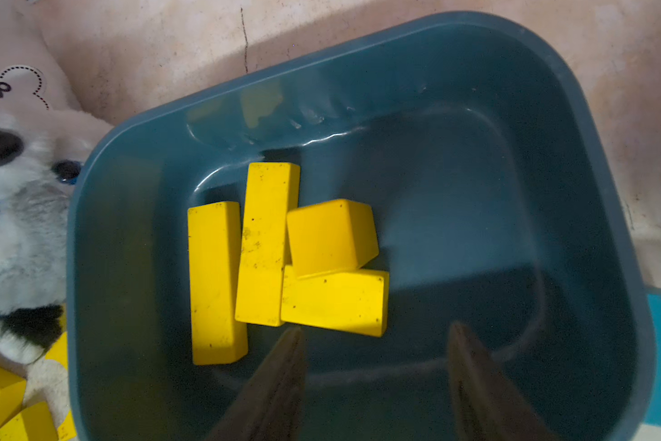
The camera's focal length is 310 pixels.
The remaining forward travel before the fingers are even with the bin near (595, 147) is four centimetres.
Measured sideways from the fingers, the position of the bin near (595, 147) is eight centimetres right.
